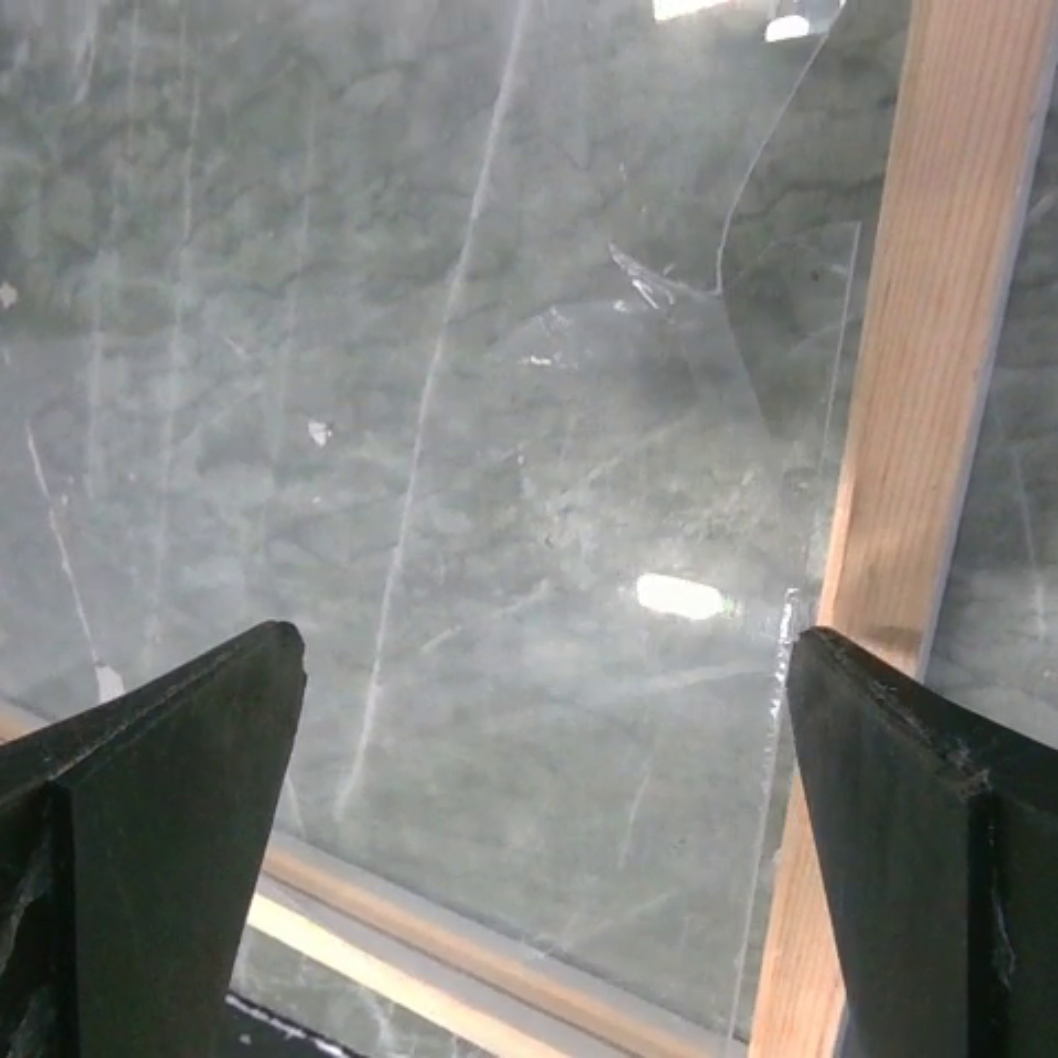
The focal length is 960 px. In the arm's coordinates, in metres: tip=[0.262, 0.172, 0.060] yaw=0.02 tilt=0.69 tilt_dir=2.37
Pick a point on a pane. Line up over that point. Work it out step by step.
Pane: at (404, 441)
Spot straight below the gripper: (681, 532)
Error right in the picture ≈ -0.068 m
Error up in the picture ≈ 0.008 m
Picture right, in the arm's axes = (cos(yaw), sin(yaw)) = (cos(0.02), sin(0.02)) = (1.000, 0.020)
Picture up, in the arm's axes = (-sin(yaw), cos(yaw)) = (-0.020, 1.000)
Move = error right × picture right + error up × picture up = -0.068 × (1.000, 0.020) + 0.008 × (-0.020, 1.000) = (-0.068, 0.007) m
Target = tip + move = (0.262, 0.172) + (-0.068, 0.007) = (0.194, 0.179) m
Length of the move = √((-0.068)² + 0.007²) = 0.068 m
Already lined up (within 0.02 m)? 0.068 ≥ 0.02, so no
